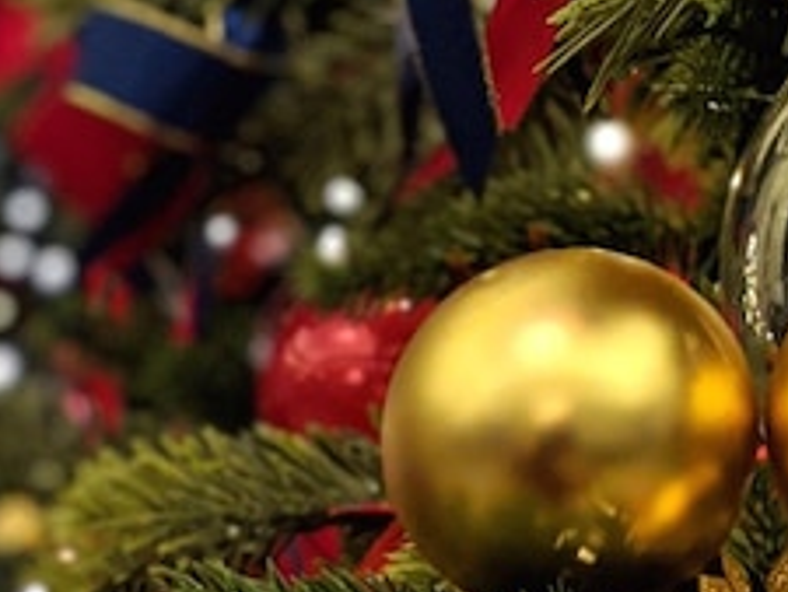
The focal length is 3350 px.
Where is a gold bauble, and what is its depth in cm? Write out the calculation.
Pixel: (569, 429)
Opposite edges: (386, 464), (751, 394)
Size in pixels = sqrt((751 - 386)^2 + (464 - 394)^2) = 372 px
Physical size: about 6.4 cm
Depth = focal length * physical size / size in pixels = 3350 * 6.4 / 372 = 57.6 cm
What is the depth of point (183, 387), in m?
1.016
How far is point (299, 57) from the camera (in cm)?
99.7
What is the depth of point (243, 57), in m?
0.967
